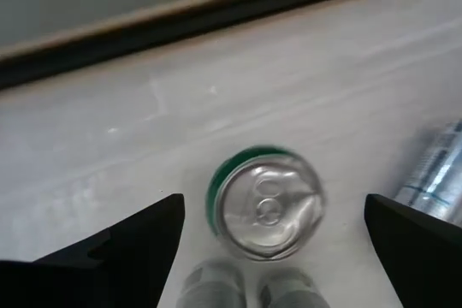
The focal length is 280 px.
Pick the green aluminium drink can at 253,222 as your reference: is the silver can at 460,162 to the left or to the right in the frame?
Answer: Right.
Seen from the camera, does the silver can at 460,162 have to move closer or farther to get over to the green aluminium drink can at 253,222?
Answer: Closer.
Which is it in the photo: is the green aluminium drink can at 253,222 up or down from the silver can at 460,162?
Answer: Down.
